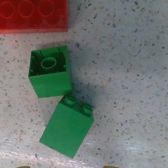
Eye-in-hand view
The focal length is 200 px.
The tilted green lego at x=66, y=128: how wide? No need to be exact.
0.03 m
